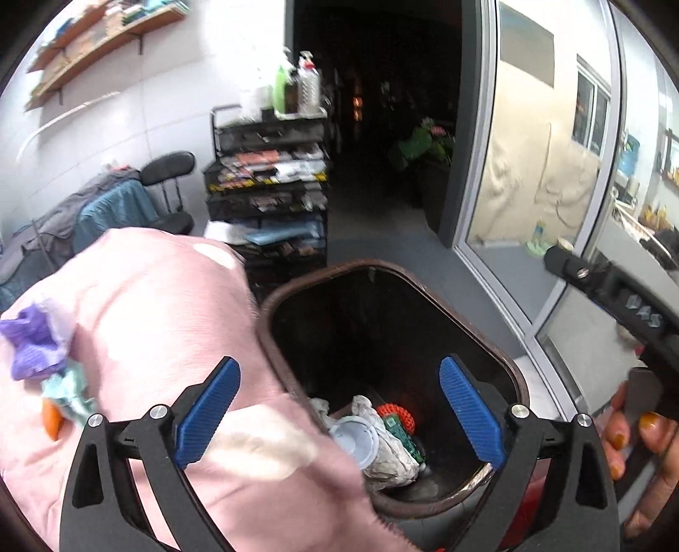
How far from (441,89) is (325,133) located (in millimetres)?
2318

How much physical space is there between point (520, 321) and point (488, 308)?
7.79 inches

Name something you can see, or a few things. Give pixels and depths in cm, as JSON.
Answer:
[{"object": "white cup", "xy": [355, 440], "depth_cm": 38.9}, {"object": "brown bin", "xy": [516, 374], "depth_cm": 22.6}, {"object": "green packet", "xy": [401, 433], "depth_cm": 39.3}, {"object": "pink spotted cloth", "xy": [149, 306], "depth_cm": 20.4}]

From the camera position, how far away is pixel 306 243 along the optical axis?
30.24 inches

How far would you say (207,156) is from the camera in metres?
1.062

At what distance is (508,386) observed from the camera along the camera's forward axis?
0.760 feet

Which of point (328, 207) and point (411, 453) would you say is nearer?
point (411, 453)

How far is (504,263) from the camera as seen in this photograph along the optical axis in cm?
147.5

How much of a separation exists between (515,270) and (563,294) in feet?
2.188

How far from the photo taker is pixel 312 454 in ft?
0.426

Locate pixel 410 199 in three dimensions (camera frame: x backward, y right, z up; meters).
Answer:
(-2.371, 0.676, 0.825)

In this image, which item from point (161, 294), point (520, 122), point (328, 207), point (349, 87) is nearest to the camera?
point (161, 294)

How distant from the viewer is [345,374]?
525 mm

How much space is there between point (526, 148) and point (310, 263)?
5.194ft

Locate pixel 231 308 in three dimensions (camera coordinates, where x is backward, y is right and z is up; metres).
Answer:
(-0.261, -0.117, -0.024)

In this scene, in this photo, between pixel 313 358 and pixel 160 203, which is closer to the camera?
pixel 313 358

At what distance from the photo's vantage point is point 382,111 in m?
2.627

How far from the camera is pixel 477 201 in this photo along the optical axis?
1.397m
